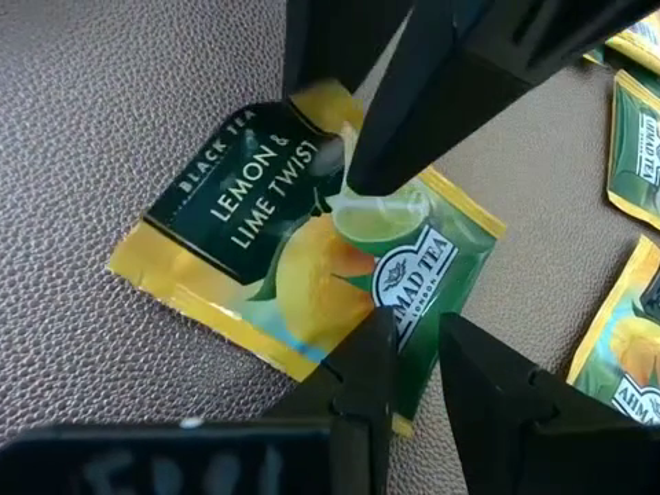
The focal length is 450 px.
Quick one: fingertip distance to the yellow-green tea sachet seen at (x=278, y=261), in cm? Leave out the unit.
4.0
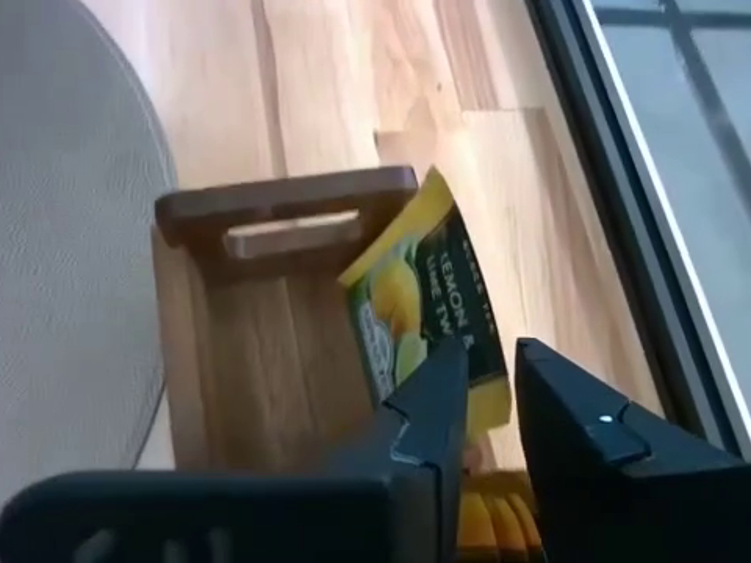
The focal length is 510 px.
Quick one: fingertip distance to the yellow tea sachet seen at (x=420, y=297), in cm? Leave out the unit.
3.5
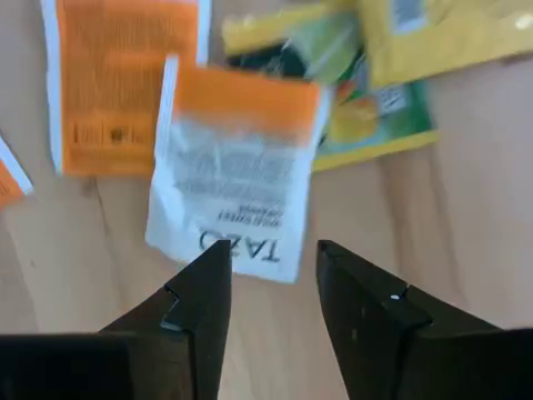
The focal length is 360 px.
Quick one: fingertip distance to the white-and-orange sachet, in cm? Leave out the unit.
4.7
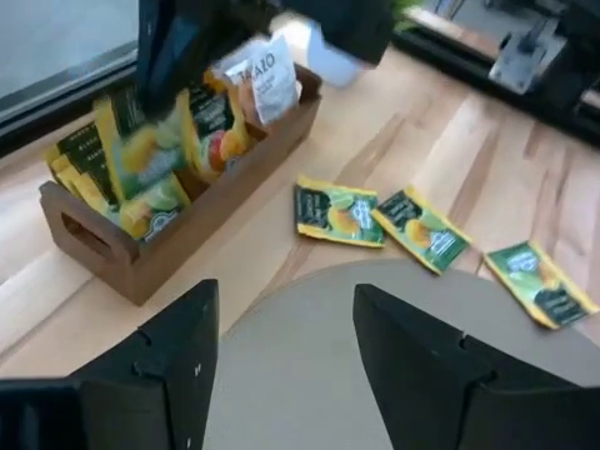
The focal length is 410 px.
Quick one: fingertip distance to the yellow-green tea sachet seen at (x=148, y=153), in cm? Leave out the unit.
17.7
